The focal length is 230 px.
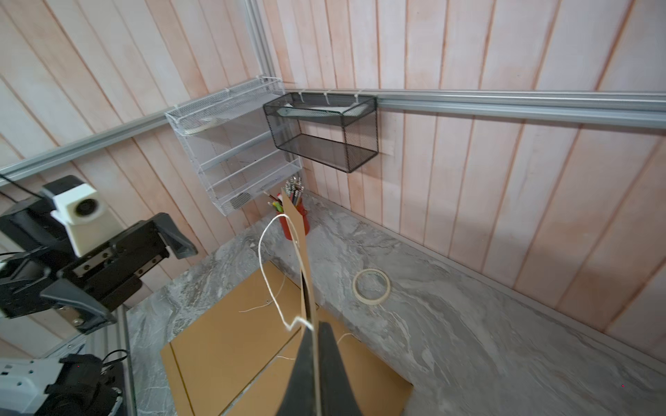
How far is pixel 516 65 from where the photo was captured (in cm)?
37.2

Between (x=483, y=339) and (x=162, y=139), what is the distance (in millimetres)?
916

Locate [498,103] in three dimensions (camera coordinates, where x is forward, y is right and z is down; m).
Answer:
(0.393, 0.303, -0.161)

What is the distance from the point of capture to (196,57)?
68.7 cm

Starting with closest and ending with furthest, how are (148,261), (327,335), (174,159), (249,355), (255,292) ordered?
(327,335)
(148,261)
(249,355)
(255,292)
(174,159)

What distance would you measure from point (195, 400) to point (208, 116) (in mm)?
624

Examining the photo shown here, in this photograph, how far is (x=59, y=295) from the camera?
0.221m

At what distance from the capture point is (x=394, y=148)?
0.613m

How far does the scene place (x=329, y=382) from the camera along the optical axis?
2.55 inches

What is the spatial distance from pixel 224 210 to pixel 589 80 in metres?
0.813

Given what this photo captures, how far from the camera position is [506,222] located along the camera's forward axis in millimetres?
492

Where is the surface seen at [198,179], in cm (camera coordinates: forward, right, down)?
(75.5, -39.1, -7.9)

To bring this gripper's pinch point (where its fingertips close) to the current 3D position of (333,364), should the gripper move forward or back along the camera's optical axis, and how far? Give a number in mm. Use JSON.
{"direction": "back", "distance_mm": 24}

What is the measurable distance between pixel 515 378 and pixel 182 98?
982 mm

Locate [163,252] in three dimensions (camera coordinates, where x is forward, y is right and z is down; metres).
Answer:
(0.327, -0.220, 0.063)

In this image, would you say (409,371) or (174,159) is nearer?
(409,371)

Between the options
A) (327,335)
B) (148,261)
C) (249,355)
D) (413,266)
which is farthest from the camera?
(413,266)

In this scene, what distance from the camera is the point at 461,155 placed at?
0.503 m

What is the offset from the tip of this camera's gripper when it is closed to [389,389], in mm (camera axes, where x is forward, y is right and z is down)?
(322, 126, 259)

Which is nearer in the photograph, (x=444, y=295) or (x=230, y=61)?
(x=444, y=295)

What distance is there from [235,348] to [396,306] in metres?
0.387

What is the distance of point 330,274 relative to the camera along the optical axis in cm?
64.8

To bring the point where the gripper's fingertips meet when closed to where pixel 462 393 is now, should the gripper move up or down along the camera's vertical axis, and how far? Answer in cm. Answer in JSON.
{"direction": "down", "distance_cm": 24.9}

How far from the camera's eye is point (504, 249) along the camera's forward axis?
20.44 inches

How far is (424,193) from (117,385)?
2.742 feet

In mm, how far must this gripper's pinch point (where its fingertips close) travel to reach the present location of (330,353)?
21
